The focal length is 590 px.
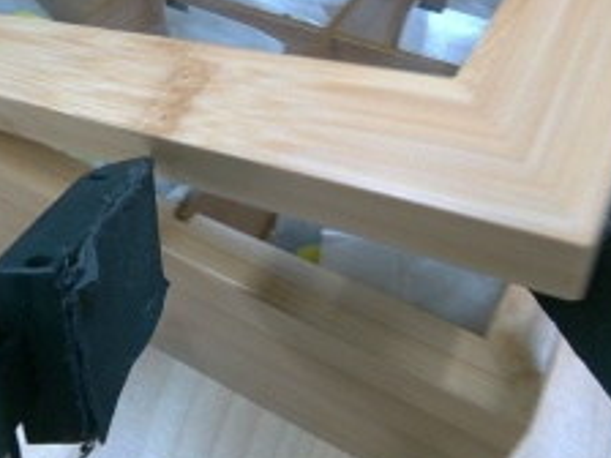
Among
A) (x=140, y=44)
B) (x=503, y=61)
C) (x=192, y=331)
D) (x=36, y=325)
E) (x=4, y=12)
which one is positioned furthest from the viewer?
(x=4, y=12)

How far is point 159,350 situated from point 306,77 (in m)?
0.12

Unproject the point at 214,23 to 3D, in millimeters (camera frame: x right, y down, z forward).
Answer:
(-28, -64, 181)

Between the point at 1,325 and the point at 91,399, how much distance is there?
15mm

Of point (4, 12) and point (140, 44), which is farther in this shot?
point (4, 12)

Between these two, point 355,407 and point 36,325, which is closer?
point 36,325

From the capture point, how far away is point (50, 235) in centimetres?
7.8

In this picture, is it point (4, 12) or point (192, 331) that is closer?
point (192, 331)

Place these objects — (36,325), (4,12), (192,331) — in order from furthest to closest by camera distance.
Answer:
(4,12) → (192,331) → (36,325)

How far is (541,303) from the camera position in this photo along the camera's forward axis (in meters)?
0.11

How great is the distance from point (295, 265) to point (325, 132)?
39mm

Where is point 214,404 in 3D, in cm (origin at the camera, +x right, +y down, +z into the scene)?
(-2.8, 5.4, 18.2)

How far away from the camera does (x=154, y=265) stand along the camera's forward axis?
0.319 ft

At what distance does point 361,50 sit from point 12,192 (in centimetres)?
10.2

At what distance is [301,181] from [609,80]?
49 mm

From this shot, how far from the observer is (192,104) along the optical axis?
0.10 m

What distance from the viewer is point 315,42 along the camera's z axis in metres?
0.17

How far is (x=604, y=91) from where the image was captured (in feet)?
0.28

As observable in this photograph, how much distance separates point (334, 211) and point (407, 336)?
0.04m

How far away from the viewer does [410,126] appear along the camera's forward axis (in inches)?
3.49

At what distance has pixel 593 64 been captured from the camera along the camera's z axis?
0.09 metres

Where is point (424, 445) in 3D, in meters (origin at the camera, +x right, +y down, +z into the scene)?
(0.027, 0.049, 0.135)

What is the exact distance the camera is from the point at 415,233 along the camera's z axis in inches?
3.31
